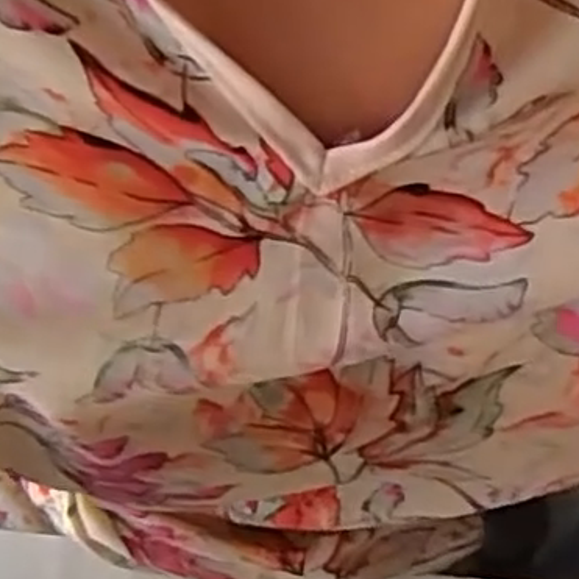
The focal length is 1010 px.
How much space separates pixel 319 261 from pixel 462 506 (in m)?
0.109

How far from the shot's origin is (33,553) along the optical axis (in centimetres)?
39.0

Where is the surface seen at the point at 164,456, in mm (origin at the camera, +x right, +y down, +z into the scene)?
(-31, 42, 250)

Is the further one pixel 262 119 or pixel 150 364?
pixel 150 364

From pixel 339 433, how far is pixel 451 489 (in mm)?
53

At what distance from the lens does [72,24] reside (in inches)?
7.24

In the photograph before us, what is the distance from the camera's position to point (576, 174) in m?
0.216

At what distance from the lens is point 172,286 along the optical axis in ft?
0.731

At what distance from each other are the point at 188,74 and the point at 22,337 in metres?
0.072

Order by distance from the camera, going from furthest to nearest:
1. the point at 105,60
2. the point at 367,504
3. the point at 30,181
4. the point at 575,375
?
the point at 367,504
the point at 575,375
the point at 30,181
the point at 105,60

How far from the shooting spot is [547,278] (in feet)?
0.699

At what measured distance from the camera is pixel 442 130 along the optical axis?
198 millimetres

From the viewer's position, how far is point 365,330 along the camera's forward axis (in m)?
0.216

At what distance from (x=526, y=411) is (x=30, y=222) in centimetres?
12.9

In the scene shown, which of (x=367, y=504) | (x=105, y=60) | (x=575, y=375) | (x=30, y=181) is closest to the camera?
(x=105, y=60)

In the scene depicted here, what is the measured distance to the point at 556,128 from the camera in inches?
8.32

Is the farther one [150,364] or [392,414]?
[392,414]

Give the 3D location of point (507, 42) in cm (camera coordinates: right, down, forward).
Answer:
(4.2, -4.7, 19.5)

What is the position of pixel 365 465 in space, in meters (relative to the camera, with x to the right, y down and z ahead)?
(0.021, 0.047, 0.269)

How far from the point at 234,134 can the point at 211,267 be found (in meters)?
0.037

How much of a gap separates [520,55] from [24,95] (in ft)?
0.314

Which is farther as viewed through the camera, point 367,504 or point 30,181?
point 367,504

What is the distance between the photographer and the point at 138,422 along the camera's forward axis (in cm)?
24.2
